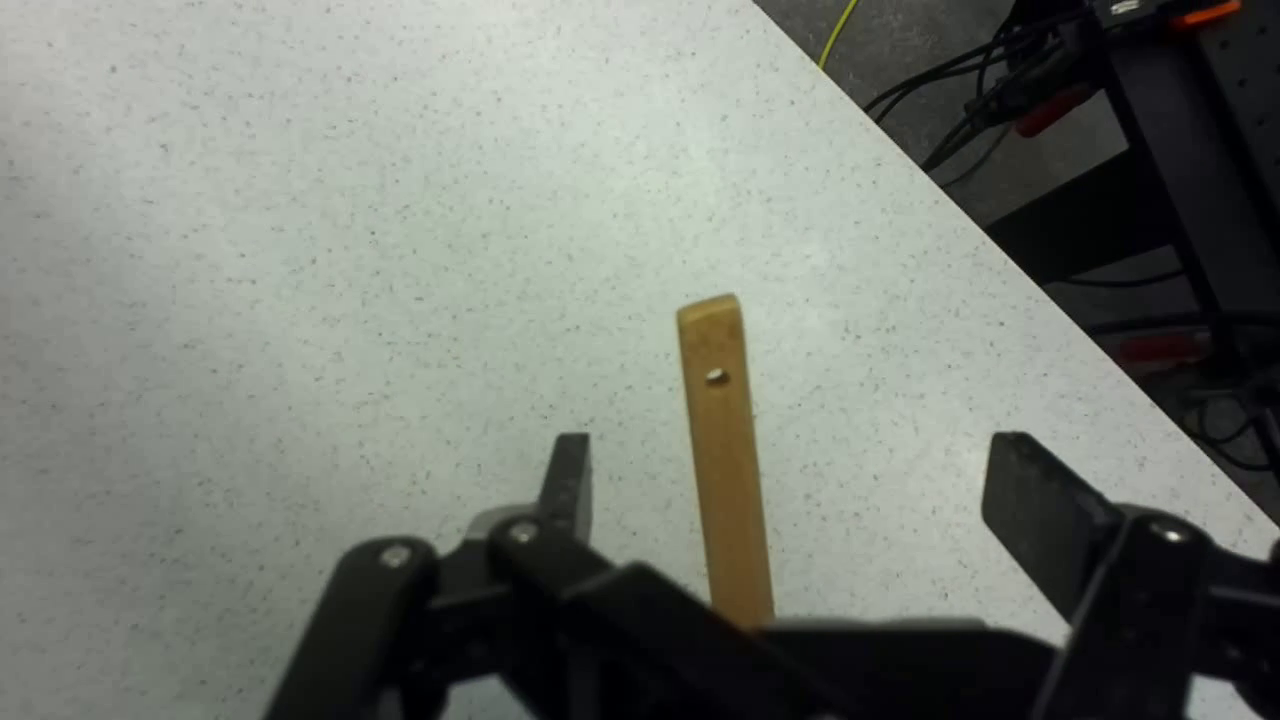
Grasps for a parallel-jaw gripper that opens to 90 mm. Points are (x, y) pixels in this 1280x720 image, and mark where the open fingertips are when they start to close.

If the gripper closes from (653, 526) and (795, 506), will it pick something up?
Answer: Yes

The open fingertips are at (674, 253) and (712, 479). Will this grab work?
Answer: No

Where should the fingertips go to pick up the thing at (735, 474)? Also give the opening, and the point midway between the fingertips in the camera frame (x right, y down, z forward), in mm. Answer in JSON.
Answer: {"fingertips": [[639, 478], [793, 451]], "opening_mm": 36, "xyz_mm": [17, 24, 169]}

